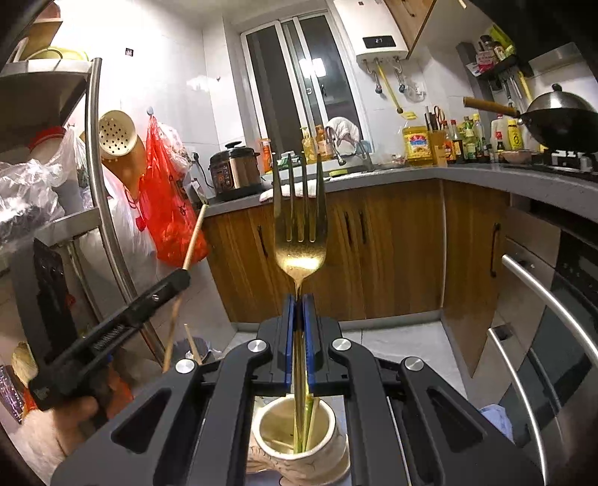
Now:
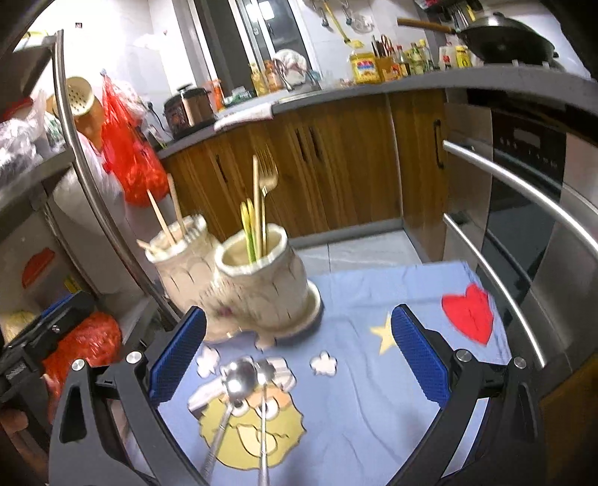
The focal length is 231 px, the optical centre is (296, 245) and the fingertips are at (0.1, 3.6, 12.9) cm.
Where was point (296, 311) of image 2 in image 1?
[325, 472]
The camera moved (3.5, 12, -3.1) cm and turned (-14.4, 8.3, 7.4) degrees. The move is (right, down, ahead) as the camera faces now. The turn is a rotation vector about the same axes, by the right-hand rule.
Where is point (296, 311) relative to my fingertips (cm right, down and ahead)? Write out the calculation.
Match in image 1: (325, 472)
Lens distortion: too large to triangulate
Depth by eye ≈ 25.0 cm
Right of the camera ≈ 0.0 cm
Down from the camera ≈ 7.4 cm
Offset = (right, down, depth) - fingertips = (0.0, 7.4, 25.0) - (0.1, 3.6, 12.9) = (-0.1, 3.8, 12.1) cm
Would closing now pinch that exact spot? no
